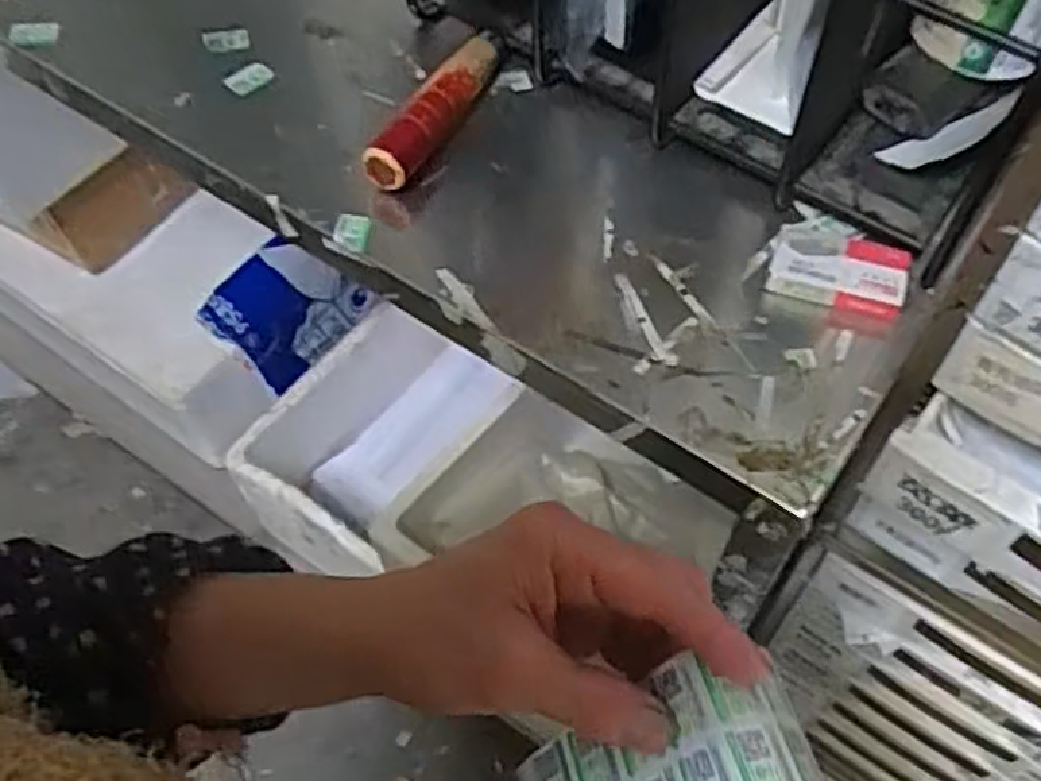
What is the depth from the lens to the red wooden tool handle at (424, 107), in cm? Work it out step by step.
Edge pixels: (497, 43), (373, 184)
True span across the line of sight: about 10.6 cm
Apparent span = sqrt((497 - 373)^2 + (184 - 43)^2) = 188 px
Focal length: about 930 px
Distance from the camera = focal length * true span / apparent span = 930 * 10.6 / 188 = 52.4 cm
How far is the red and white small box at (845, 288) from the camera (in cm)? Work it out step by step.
Edge pixels: (769, 257), (906, 294)
True span across the line of sight: about 7.5 cm
Apparent span = sqrt((906 - 769)^2 + (294 - 257)^2) = 142 px
Distance from the camera = focal length * true span / apparent span = 930 * 7.5 / 142 = 49.1 cm
